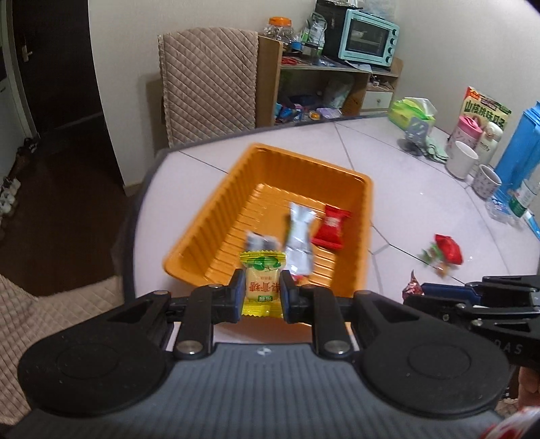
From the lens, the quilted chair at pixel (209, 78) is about 954 mm away.
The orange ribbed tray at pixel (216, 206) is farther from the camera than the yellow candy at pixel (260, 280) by 179 mm.
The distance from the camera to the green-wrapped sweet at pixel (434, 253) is 357 mm.
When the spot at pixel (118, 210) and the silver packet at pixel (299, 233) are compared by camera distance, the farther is the spot at pixel (118, 210).
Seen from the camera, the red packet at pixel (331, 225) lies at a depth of 360 mm.
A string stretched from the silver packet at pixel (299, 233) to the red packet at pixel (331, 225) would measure 53 mm.
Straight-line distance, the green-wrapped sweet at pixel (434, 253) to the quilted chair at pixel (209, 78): 1027 mm.
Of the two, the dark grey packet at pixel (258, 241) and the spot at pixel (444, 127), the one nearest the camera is the dark grey packet at pixel (258, 241).
